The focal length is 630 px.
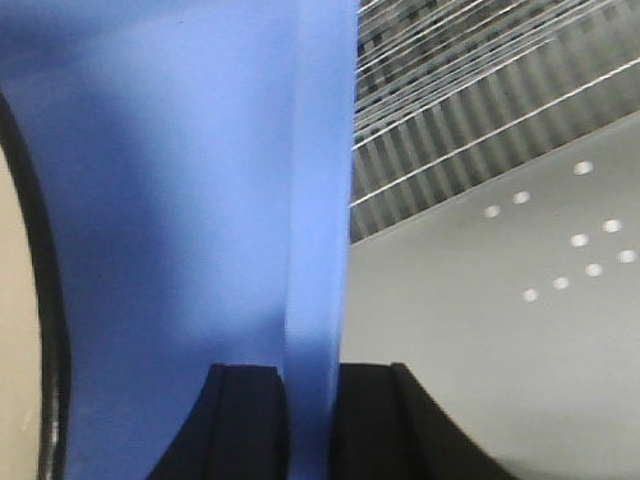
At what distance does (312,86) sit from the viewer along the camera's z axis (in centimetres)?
10.3

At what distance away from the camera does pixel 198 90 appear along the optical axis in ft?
0.514

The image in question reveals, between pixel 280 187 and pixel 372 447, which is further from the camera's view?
pixel 280 187

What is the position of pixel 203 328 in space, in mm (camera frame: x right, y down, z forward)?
(-28, 21, 150)

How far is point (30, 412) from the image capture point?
5.14 inches

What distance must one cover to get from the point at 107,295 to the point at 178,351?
0.075 ft

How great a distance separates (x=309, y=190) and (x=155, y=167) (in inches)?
2.73

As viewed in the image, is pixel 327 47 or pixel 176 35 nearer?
pixel 327 47

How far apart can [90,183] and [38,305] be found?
0.210 feet

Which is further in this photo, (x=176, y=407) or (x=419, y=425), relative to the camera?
(x=176, y=407)

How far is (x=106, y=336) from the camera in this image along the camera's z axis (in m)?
0.151

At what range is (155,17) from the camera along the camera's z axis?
6.40 inches

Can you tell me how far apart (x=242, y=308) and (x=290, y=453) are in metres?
0.056

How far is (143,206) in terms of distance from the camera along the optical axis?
0.158 metres

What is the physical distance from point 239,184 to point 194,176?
12mm

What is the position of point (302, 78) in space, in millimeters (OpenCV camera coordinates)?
(-3, -26, 103)

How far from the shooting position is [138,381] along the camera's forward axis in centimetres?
14.7

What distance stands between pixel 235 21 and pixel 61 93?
51 millimetres

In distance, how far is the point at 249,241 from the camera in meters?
0.151

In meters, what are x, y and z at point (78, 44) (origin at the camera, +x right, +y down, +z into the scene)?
(-0.064, -0.052, 0.168)

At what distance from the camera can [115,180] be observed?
16.0 centimetres
